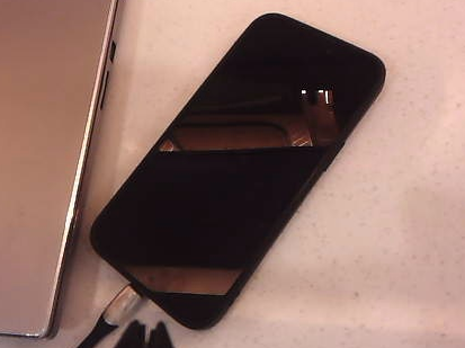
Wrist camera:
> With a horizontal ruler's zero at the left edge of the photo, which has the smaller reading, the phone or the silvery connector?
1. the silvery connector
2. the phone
1. the silvery connector
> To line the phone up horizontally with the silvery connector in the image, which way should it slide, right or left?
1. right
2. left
2. left
